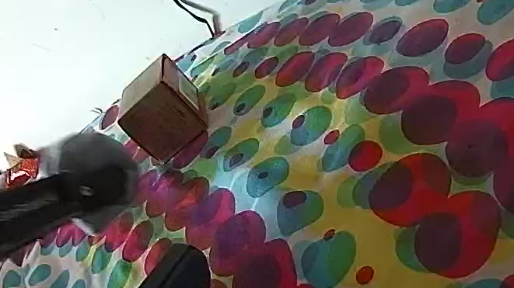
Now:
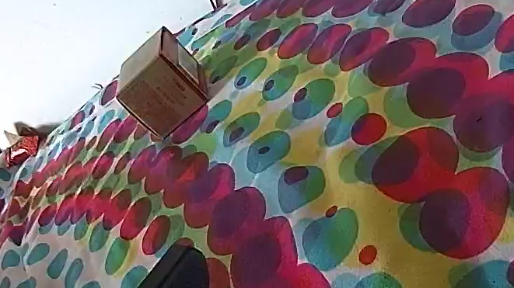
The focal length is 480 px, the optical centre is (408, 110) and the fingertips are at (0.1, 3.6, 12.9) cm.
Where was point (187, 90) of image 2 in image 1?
[187, 115]
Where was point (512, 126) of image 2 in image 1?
[503, 151]
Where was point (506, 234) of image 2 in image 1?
[497, 255]
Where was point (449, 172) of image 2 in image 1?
[442, 196]
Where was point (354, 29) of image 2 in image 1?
[350, 58]
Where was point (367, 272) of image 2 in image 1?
out of view
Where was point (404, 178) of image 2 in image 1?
[399, 203]
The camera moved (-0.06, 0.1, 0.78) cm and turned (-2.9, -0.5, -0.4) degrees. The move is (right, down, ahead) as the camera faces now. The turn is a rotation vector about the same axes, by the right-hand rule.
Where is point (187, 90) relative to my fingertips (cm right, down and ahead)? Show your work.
Match in image 1: (187, 115)
Lens distortion: too large to triangulate
Depth ≈ 27.1 cm
Right of the camera ≈ -13.6 cm
Down from the camera ≈ -1.3 cm
Offset = (right, down, depth) - fingertips = (-13.6, -1.3, 27.1) - (0.1, 3.6, 12.9) = (-13.7, -4.9, 14.2) cm
Would the fingertips close on that exact spot? no
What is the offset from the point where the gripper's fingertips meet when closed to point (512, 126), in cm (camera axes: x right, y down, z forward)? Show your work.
Match in image 1: (503, 151)
Lens distortion: small
Without the rotation = (503, 151) rotated by (2.9, 0.5, 0.4) degrees = (507, 127)
Parallax in x = 507 - 512 = -5 px, too small to triangulate
Depth ≈ 16.3 cm
Right of the camera = (x - centre x) · depth / focal length = (512 - 408) · 16.3 / 480 = 3.5 cm
Down from the camera = (y - centre y) · depth / focal length = (126 - 110) · 16.3 / 480 = 0.5 cm
Offset = (right, down, depth) - fingertips = (3.5, 0.5, 16.3) - (0.1, 3.6, 12.9) = (3.4, -3.1, 3.4) cm
Would the fingertips close on that exact spot? no
